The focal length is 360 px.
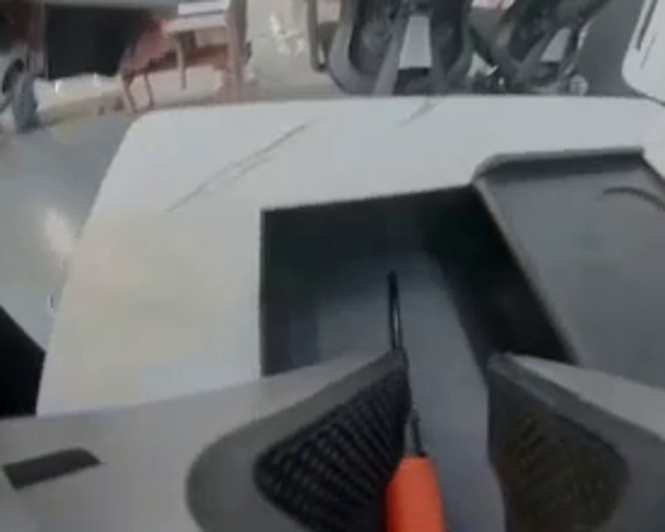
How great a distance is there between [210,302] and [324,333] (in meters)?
0.078

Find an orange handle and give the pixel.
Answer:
(415,518)

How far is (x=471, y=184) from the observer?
198mm

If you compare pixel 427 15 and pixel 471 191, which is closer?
pixel 471 191

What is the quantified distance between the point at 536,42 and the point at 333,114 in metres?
1.215

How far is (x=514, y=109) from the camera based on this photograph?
1.168 feet

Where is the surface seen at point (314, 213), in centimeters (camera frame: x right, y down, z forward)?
(-1.1, -2.9, 20.9)

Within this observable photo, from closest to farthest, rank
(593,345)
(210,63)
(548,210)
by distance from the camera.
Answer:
(593,345) → (548,210) → (210,63)

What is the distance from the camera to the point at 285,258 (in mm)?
234

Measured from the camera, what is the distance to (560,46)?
1.062 m

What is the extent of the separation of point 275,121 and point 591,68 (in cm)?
219.8

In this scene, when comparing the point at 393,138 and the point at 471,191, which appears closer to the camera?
the point at 471,191

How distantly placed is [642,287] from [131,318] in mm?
307

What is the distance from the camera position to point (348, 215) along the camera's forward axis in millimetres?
214

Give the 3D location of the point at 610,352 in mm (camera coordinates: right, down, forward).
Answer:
(124, 48, 139)

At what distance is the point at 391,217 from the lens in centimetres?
21.9

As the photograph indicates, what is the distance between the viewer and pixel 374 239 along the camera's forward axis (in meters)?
0.234

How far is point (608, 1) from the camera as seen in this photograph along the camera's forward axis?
2.722 ft
